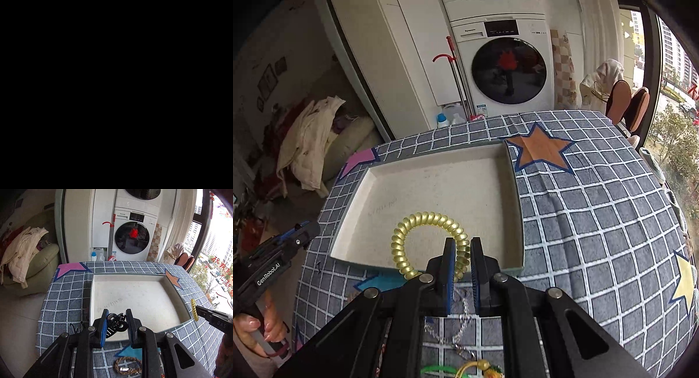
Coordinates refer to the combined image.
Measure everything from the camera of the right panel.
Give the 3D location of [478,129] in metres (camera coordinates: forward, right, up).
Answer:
(0.379, 0.039, 0.154)

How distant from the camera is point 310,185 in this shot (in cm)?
78.9

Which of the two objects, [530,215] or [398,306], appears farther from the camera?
[530,215]

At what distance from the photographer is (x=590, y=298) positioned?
139 mm

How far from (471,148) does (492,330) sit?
0.272 metres

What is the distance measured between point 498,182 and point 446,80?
3.638 feet

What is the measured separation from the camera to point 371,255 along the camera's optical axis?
0.808ft

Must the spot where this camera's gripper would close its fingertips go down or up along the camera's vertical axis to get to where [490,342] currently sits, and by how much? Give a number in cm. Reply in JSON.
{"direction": "down", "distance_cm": 11.7}

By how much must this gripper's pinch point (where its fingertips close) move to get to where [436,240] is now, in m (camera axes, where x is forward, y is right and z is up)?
(0.107, -0.034, -0.020)

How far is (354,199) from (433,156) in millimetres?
176

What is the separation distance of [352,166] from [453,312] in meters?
0.470

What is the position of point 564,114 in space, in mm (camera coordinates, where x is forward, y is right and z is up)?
(348, 252, 206)

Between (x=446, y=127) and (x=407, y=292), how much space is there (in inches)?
16.50

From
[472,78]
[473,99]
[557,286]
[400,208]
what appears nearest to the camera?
[557,286]

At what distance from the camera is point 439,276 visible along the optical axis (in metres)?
0.075

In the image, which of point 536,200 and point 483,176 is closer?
point 536,200

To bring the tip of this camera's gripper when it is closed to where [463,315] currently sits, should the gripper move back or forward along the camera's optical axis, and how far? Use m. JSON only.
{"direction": "forward", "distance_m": 0.041}

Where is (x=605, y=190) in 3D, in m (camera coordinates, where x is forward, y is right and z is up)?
(0.211, 0.225, 0.013)

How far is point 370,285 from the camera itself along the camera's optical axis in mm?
218

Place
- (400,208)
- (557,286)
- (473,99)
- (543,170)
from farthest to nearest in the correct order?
(473,99), (400,208), (543,170), (557,286)

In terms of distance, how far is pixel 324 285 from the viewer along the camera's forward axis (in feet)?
0.756

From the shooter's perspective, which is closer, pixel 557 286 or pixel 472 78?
pixel 557 286

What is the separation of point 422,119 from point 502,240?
97.6cm

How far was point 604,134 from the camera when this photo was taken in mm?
283

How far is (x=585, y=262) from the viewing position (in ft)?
0.544

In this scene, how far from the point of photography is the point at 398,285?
21.0cm

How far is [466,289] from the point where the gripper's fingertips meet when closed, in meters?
0.092
